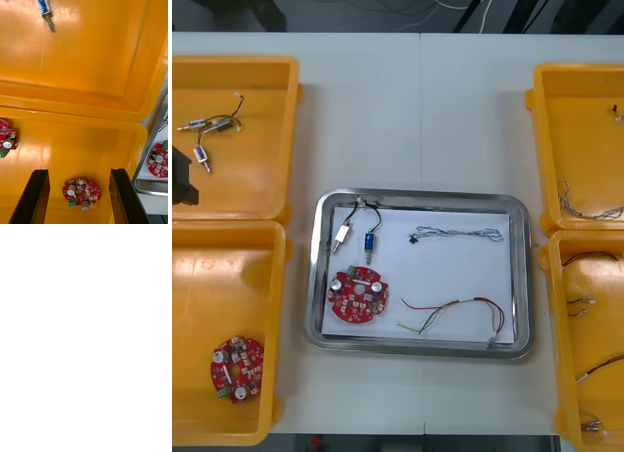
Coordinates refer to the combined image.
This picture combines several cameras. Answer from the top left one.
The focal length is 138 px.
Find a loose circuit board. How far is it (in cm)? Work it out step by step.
Location: (82, 194)
Edge pixels: (62, 188), (99, 199)
Size in pixels = √((99 − 62)² + (199 − 188)²) = 39 px
Real size ≈ 9.0 cm
Depth = focal length × real size / size in pixels = 138 × 9.0 / 39 = 31.8 cm
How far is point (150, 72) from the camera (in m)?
0.187
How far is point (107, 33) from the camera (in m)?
0.219
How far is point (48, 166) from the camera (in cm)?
29.7
